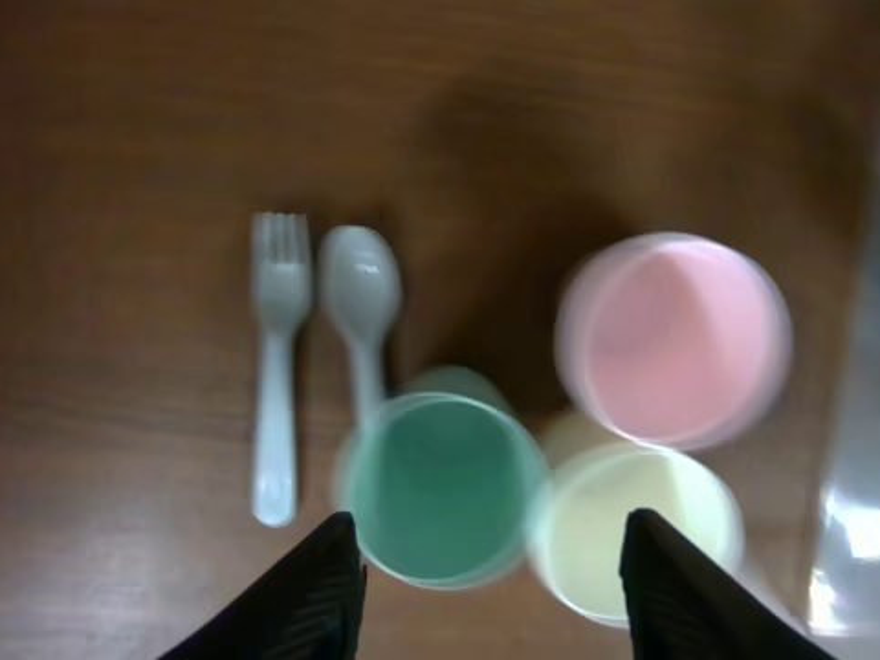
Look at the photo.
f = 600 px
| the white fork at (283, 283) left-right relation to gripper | Left |
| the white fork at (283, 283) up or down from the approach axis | Down |
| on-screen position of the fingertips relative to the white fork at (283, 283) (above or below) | Below |
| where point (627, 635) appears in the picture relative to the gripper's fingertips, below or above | Below |
